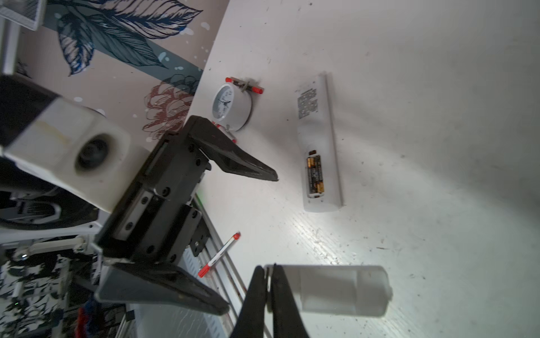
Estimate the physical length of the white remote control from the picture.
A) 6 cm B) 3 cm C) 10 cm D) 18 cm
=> D
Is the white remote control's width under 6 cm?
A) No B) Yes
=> B
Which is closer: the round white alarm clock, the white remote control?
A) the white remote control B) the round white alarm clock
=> A
